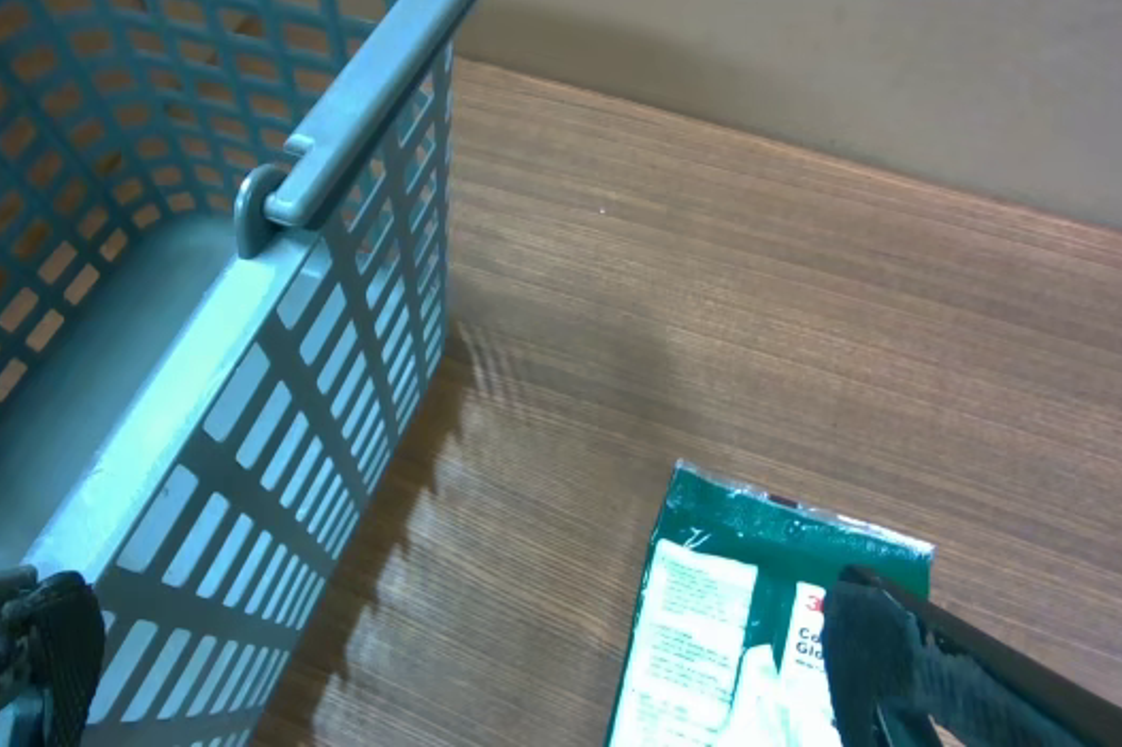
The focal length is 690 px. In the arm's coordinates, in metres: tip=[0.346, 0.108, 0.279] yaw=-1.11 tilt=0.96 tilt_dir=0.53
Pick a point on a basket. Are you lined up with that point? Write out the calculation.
Basket: at (109, 371)
Going straight down, the gripper lands at: (513, 708)
Offset right in the image ≈ -0.238 m
Offset up in the image ≈ 0.181 m
Image right, in the arm's axes = (cos(yaw), sin(yaw)) = (cos(-1.11), sin(-1.11)) = (0.445, -0.896)
Image up, in the arm's axes = (-sin(yaw), cos(yaw)) = (0.896, 0.445)
Move = offset right * image right + offset up * image up = -0.238 * (0.445, -0.896) + 0.181 * (0.896, 0.445) = (0.056, 0.294) m
New position = tip + move = (0.346, 0.108) + (0.056, 0.294) = (0.402, 0.402) m
Distance to move = sqrt(0.056^2 + 0.294^2) = 0.299 m
Lined up (within 0.02 m)? 0.299 >= 0.02, so no
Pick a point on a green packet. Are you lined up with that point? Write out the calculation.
Green packet: at (748, 554)
Going straight down, the gripper lands at: (513, 708)
Offset right in the image ≈ 0.127 m
Offset up in the image ≈ 0.073 m
Image right, in the arm's axes = (cos(yaw), sin(yaw)) = (cos(-1.11), sin(-1.11)) = (0.445, -0.896)
Image up, in the arm's axes = (-sin(yaw), cos(yaw)) = (0.896, 0.445)
Move = offset right * image right + offset up * image up = 0.127 * (0.445, -0.896) + 0.073 * (0.896, 0.445) = (0.122, -0.081) m
New position = tip + move = (0.346, 0.108) + (0.122, -0.081) = (0.468, 0.027) m
Distance to move = sqrt(0.122^2 + (-0.081)^2) = 0.146 m
Lined up (within 0.02 m)? 0.146 >= 0.02, so no
